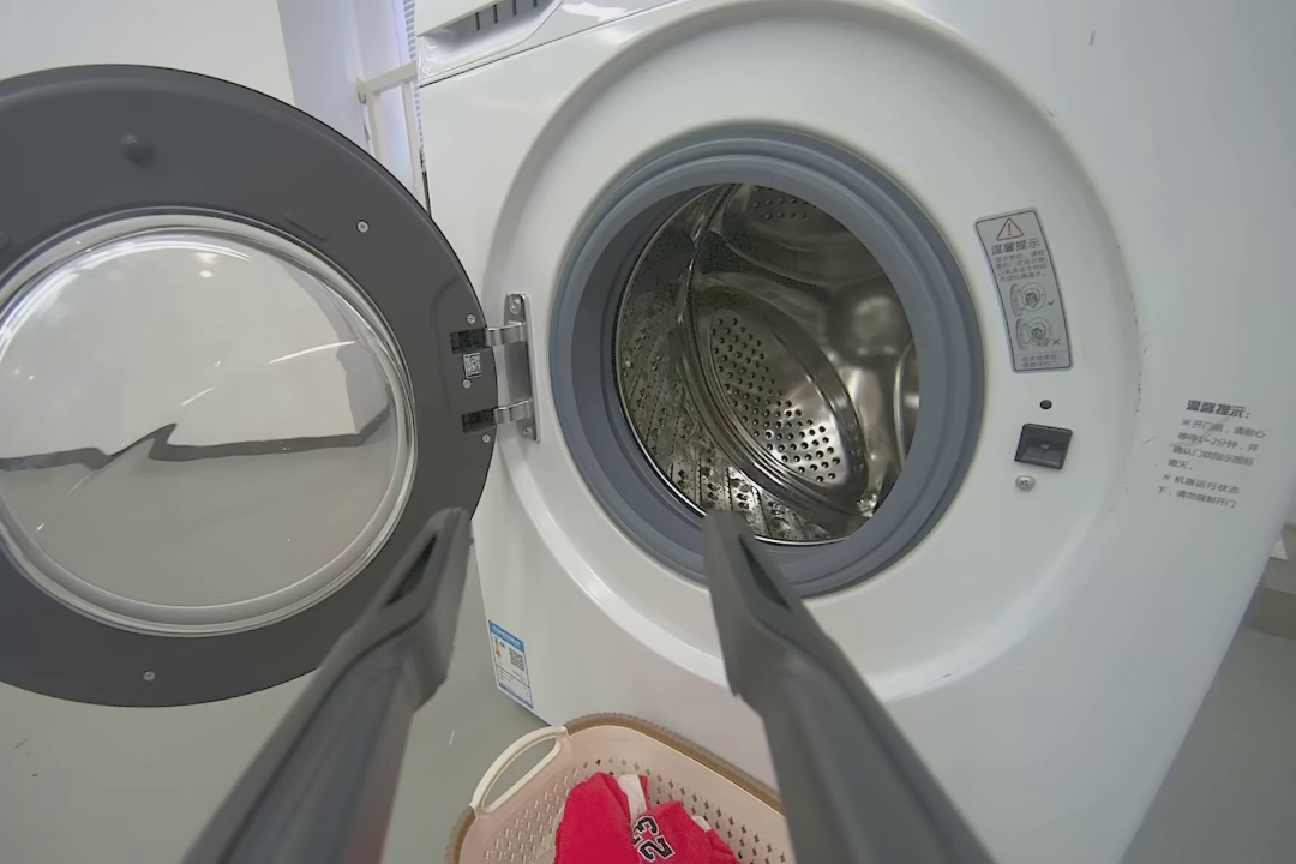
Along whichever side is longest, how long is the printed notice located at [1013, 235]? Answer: At its longest, the printed notice located at [1013, 235] measures roughly 8.2 cm.
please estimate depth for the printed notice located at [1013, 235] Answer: Measured from the camera, the printed notice located at [1013, 235] is 29.0 cm away.
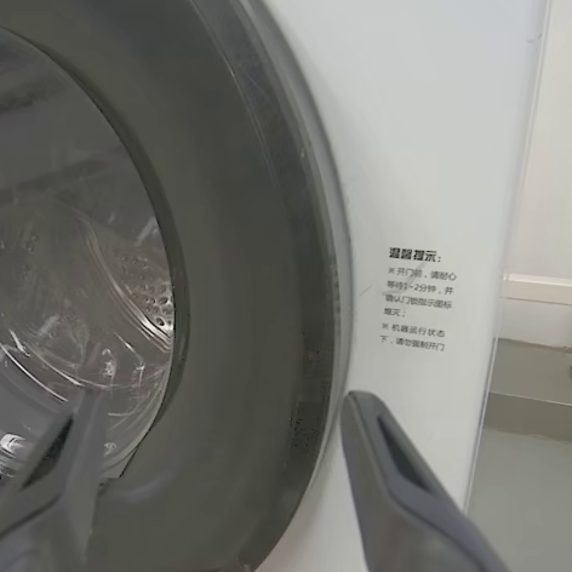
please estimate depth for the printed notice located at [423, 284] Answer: Measured from the camera, the printed notice located at [423, 284] is 26.6 cm away.
